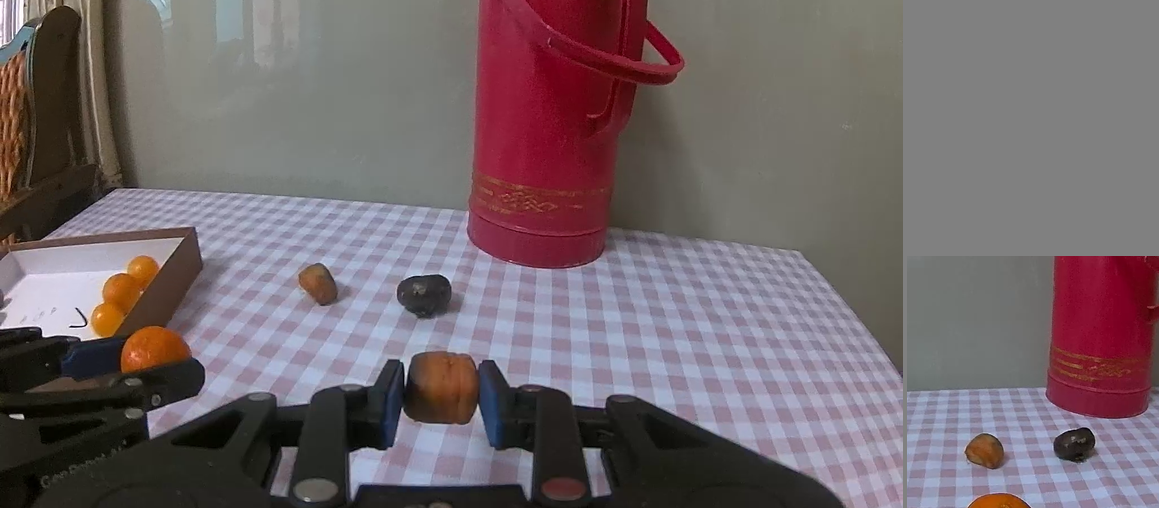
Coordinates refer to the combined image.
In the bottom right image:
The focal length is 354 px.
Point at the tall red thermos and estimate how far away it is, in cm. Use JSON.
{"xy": [1111, 297], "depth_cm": 38.5}
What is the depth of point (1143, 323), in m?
0.40
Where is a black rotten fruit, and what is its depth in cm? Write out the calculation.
Location: (1074, 443)
Edges: (1053, 450), (1095, 442)
Apparent span = sqrt((1095 - 1053)**2 + (450 - 442)**2) = 43 px
Actual span ~ 4.3 cm
Distance = focal length * actual span / apparent span = 354 * 4.3 / 43 = 35.4 cm
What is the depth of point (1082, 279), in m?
0.39
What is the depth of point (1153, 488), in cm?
30.4
